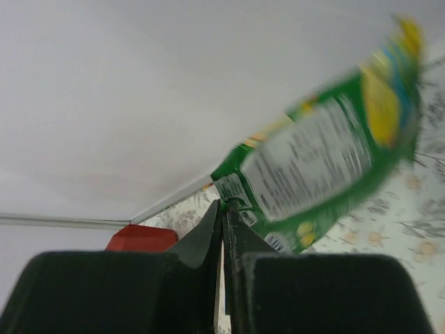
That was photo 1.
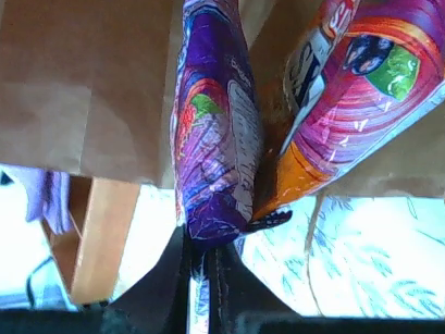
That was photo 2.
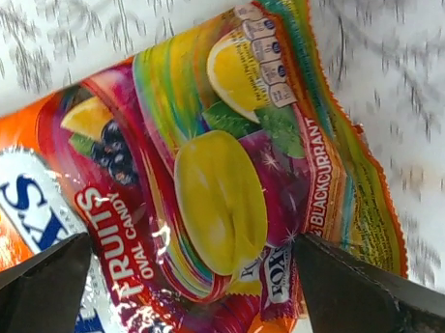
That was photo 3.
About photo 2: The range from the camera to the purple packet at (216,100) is 13 centimetres.
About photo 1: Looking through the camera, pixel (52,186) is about 62 centimetres away.
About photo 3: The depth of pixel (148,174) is 14 centimetres.
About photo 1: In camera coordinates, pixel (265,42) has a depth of 28 centimetres.
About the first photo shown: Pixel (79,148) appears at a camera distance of 46 centimetres.
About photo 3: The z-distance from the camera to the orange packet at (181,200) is 14 centimetres.
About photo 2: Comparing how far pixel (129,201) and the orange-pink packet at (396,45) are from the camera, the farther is pixel (129,201).
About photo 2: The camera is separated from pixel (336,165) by 12 centimetres.
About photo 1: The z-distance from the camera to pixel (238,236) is 9 centimetres.
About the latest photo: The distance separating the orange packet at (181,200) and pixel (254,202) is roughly 3 centimetres.
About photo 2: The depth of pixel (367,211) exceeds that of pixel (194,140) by 8 centimetres.
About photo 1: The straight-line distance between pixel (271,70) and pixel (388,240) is 22 centimetres.
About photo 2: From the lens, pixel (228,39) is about 15 centimetres away.
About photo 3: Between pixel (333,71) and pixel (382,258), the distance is 8 centimetres.
